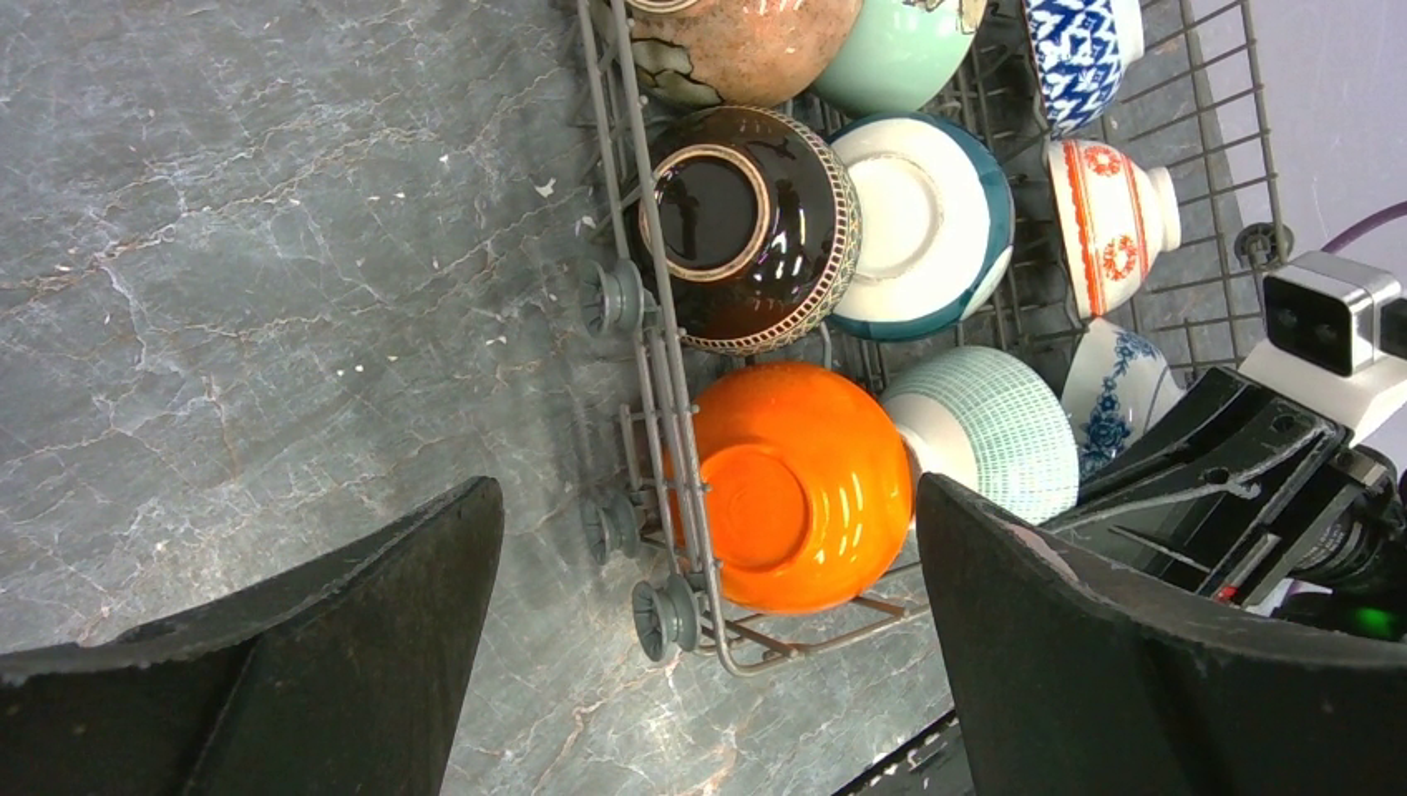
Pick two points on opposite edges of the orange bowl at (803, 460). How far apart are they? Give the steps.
Physical span ≈ 10.6 cm
Edges: (789, 362), (826, 608)
Span in the image = √((826 − 789)² + (608 − 362)²) = 249 px
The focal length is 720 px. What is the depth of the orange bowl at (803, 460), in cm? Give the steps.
Depth = focal length × physical span / span in the image = 720 × 10.6 / 249 = 30.7 cm
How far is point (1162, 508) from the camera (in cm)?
30.8
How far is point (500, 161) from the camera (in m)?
0.331
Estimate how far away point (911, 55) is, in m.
0.317
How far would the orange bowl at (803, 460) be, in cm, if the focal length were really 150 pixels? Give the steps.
Depth = focal length × physical span / span in the image = 150 × 10.6 / 249 = 6.4 cm
